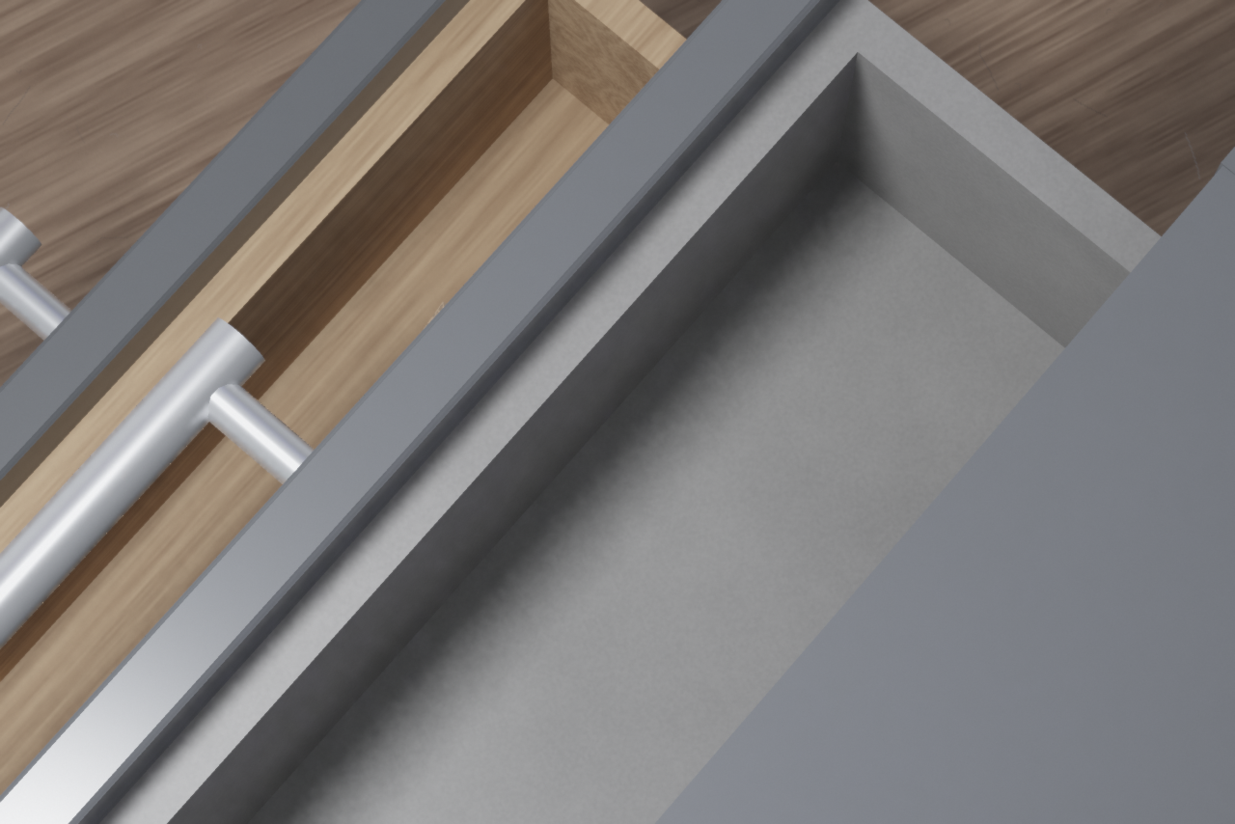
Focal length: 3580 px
Tell me how far into the scene point (411, 729) sits, measured from the camera.
(1) 0.134 metres
(2) 0.624 metres
(3) 0.062 metres
(4) 0.289 metres
(2) 0.624 metres
What's the 3D distance point (482, 704) to point (215, 229)?
(1) 0.105 metres
(2) 0.200 metres
(1) 0.105 metres
Camera-to-point (569, 232) range?
(1) 0.345 metres
(2) 0.209 metres
(3) 0.569 metres
(3) 0.569 metres
Tell me how far into the scene point (617, 56) sits, measured from the camera.
(1) 0.697 metres
(2) 1.156 metres
(1) 0.697 metres
how far away is point (215, 229) from the camera in this shot
(1) 1.066 metres
(2) 0.661 metres
(2) 0.661 metres
